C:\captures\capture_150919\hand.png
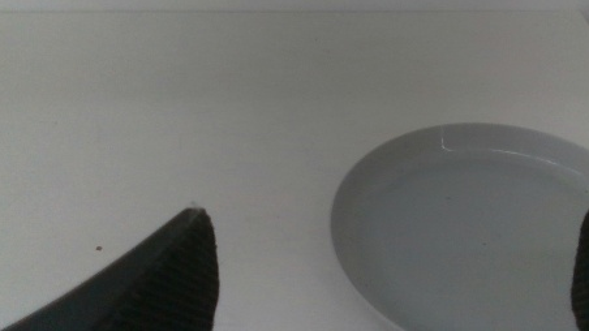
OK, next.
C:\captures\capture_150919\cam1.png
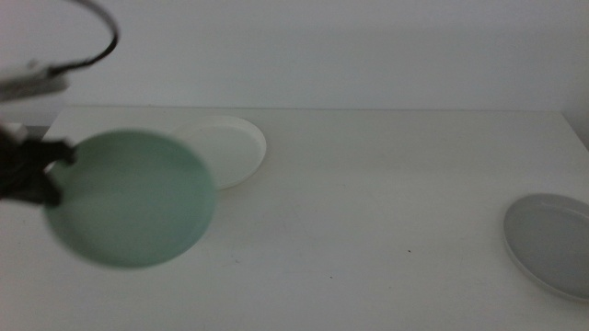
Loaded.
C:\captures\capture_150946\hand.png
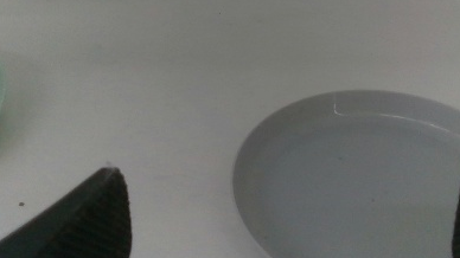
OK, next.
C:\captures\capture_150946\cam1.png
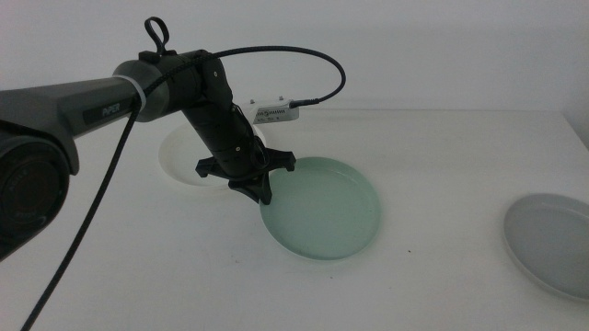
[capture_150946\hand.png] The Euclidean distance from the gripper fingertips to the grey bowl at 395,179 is 25.0 cm.
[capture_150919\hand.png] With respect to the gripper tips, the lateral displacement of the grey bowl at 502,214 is 7.8 cm to the right.
